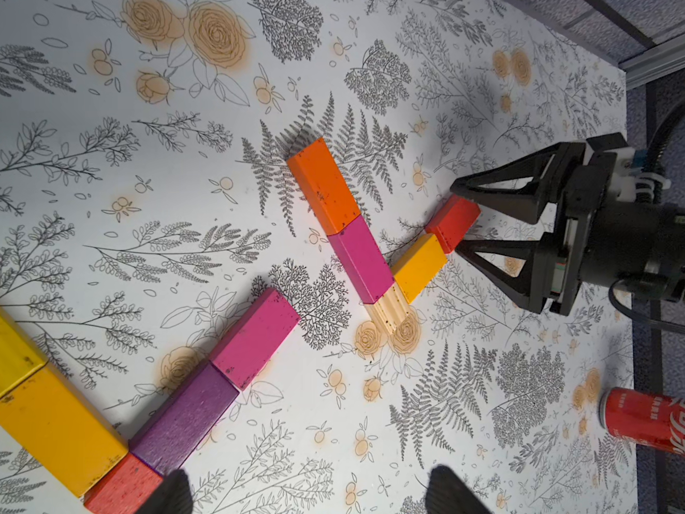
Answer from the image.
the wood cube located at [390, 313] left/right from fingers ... 69mm to the right
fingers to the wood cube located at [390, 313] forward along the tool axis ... 182mm
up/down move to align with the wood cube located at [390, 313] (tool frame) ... 60mm down
